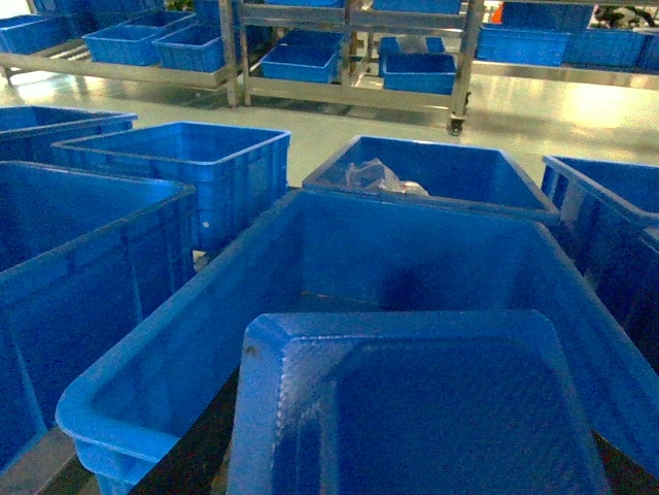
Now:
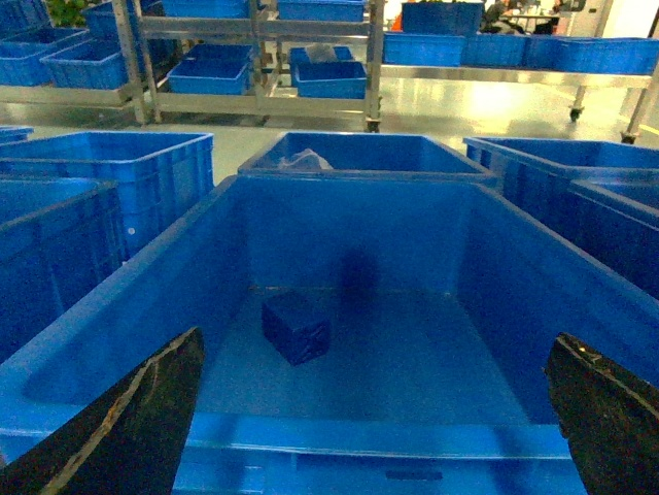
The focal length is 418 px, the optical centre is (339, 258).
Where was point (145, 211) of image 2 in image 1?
[219, 209]
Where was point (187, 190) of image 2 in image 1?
[260, 186]
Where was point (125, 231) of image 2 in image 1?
[200, 225]
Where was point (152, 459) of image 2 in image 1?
on the gripper
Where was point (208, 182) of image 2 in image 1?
[281, 177]
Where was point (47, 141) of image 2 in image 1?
[148, 130]
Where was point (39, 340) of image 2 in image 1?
[109, 358]
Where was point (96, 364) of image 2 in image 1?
[150, 377]
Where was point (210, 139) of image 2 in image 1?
[288, 137]
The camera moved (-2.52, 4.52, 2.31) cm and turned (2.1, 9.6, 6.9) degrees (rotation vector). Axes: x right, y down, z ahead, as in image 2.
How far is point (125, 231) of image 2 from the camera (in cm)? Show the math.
Match in image 1: (200, 225)
Lens distortion: small
Corrected for the turn = (200, 225) rotated by (-2.1, -9.6, -6.9) degrees = (115, 261)
Shift in y = 261 - 231 = 30 px
Pixels from centre = 261 - 258 = 3 px
Depth = (focal length × move down - pixels from centre × move ahead) / shift = (418 × 4.52 - 3 × 2.31) / 30 = (1889.36 - 6.93) / 30 = 1882.43 / 30 = 62.7 cm
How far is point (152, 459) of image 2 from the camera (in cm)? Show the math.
Match in image 1: it moves with the camera, so can't triangulate
Estimated depth ≈ 8.0 cm
